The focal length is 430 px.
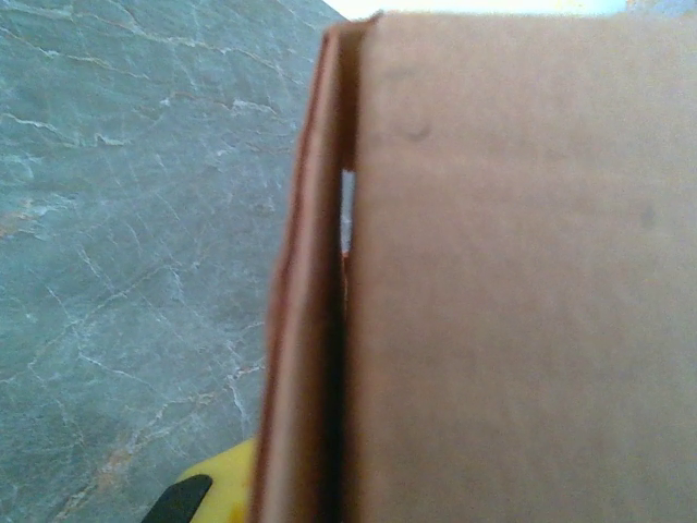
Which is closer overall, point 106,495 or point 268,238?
point 106,495

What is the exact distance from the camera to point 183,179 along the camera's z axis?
225mm

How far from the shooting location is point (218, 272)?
0.226m

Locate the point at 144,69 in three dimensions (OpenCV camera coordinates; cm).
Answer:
(-10.5, -10.2, 22.4)

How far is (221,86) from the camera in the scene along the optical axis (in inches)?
10.41

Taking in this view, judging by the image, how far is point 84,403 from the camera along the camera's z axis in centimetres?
16.3

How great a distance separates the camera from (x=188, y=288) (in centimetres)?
21.0

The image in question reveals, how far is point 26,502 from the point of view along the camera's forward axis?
143mm

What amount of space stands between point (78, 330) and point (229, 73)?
0.184 meters

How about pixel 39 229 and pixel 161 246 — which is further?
pixel 161 246

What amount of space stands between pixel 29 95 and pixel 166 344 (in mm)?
120

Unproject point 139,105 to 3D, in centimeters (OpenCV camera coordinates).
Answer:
(-10.3, -8.0, 21.7)

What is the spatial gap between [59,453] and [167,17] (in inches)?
9.03

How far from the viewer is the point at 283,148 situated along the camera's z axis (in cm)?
29.4

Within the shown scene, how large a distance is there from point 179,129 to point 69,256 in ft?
0.308

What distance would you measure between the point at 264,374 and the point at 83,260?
0.105 meters

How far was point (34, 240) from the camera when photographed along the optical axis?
16.5 centimetres

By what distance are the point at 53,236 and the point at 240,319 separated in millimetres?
94

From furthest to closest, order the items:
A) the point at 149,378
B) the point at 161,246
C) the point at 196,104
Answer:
1. the point at 196,104
2. the point at 161,246
3. the point at 149,378

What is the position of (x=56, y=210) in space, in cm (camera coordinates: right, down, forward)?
(-11.7, -2.1, 17.3)

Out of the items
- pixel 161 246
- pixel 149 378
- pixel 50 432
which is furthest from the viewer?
pixel 161 246

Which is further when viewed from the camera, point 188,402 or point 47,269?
point 188,402

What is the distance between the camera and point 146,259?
7.79 inches
